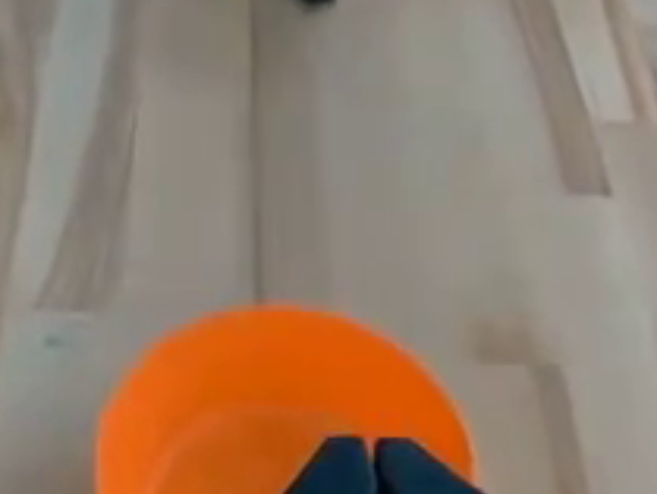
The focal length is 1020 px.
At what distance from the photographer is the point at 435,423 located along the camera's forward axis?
0.35m

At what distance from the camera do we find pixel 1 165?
442 mm

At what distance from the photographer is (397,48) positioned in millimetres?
532

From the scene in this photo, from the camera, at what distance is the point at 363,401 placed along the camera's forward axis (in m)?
0.36

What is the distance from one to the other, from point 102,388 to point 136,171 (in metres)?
0.12

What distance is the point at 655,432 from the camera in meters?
0.40

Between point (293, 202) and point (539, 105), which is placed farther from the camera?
point (539, 105)

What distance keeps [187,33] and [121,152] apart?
9.2cm

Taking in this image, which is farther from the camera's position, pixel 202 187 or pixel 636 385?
pixel 202 187

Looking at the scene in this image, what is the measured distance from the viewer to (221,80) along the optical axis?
1.637ft

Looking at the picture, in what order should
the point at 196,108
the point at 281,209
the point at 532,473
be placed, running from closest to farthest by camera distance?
the point at 532,473 < the point at 281,209 < the point at 196,108

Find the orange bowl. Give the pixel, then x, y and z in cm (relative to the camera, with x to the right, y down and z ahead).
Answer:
(237, 438), at (-3.3, 6.9, 36.2)

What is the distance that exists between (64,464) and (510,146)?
260 mm

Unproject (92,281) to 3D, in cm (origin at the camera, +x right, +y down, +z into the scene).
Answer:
(-9.4, 1.4, 40.7)

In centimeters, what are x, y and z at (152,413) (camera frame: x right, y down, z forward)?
(-6.0, 5.6, 34.3)

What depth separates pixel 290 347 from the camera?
1.172ft

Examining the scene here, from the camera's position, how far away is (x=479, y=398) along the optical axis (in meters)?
0.40

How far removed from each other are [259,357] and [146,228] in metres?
0.10
